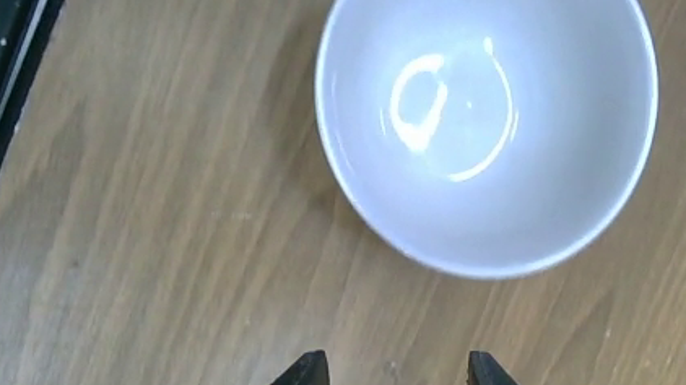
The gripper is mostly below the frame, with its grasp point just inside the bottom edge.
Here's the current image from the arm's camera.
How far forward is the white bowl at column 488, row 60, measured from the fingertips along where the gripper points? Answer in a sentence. The approach-axis offset between the TCP and the white bowl is 5.8 inches.
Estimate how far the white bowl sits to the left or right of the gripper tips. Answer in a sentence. The off-center distance of the white bowl from the gripper centerline is 1.3 inches to the right.
